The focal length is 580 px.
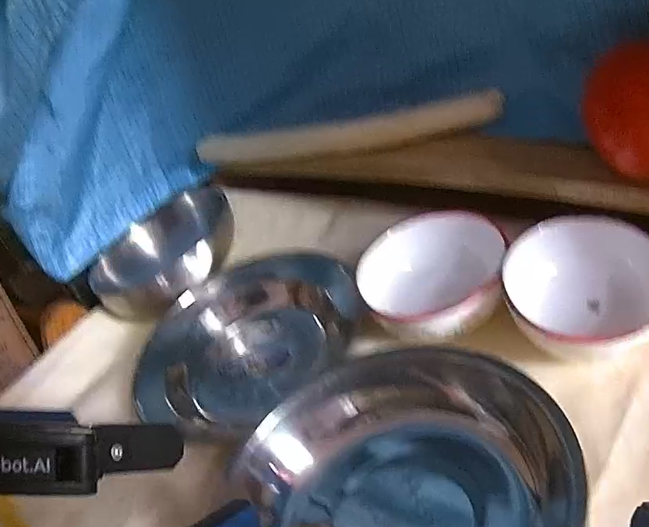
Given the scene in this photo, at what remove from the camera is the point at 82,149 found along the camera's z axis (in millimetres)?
397

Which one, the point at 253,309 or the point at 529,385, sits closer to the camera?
the point at 529,385

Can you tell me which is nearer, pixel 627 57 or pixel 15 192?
pixel 627 57

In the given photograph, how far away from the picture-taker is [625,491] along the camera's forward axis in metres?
0.203

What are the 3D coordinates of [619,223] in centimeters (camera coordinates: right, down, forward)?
(15.2, -2.5, 27.6)

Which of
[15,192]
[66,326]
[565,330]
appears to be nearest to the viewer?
[565,330]

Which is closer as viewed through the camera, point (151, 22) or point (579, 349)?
point (579, 349)

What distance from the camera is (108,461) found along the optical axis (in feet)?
0.695

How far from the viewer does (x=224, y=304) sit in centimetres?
40.7

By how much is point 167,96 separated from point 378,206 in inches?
7.38

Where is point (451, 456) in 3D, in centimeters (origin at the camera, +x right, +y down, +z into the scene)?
(5.5, 8.5, 24.3)

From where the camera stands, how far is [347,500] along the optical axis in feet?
0.829

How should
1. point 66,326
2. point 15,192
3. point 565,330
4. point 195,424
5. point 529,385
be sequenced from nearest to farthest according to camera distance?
point 529,385, point 565,330, point 195,424, point 15,192, point 66,326

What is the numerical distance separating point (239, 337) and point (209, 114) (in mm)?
181

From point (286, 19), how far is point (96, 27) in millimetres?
131

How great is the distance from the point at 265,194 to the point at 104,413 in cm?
21.2

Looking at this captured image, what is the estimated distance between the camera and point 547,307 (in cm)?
28.5

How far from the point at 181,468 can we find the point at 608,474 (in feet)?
0.754

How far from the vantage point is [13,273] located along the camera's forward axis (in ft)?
1.456

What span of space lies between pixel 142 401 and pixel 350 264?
16.4cm

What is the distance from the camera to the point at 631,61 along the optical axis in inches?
9.28

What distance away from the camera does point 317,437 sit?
273 mm

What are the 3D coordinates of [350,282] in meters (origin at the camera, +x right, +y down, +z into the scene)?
(0.016, 0.012, 0.359)
